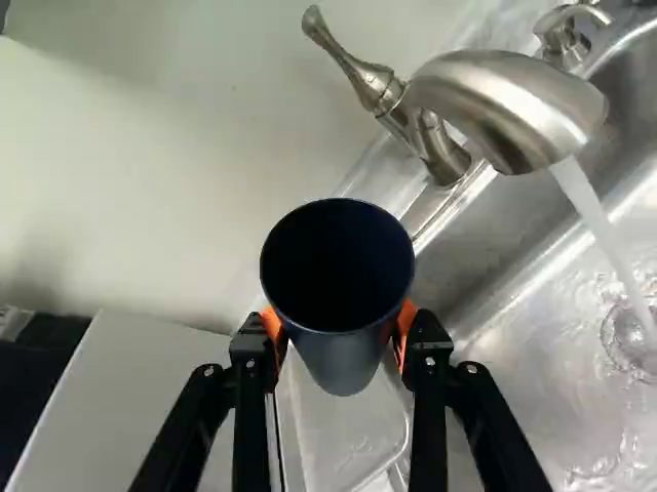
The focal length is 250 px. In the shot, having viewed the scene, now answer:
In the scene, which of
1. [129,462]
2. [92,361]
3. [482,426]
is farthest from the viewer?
[92,361]

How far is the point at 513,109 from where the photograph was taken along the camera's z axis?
0.387ft

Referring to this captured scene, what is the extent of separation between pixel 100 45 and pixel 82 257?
30.6cm

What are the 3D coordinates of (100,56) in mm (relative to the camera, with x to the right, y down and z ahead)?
(-273, -228, 269)

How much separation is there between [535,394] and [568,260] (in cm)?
21.4

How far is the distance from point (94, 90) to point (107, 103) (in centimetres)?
1.6

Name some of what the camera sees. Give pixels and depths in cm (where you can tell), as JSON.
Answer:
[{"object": "faucet", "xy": [503, 108], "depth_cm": 12.0}, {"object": "dark blue cup", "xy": [344, 358]}]

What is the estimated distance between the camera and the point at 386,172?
16.57 inches

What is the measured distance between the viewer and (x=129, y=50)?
0.899 feet

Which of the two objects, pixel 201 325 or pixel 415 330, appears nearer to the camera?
pixel 415 330

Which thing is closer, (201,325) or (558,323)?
(558,323)

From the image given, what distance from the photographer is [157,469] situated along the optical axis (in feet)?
0.26

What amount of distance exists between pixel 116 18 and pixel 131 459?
0.49 meters

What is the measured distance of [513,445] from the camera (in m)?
0.09

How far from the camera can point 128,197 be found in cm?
35.8

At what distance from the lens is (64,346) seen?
0.31 metres

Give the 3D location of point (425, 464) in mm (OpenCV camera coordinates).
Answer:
(30, 71, 82)

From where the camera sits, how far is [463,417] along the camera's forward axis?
0.11 metres
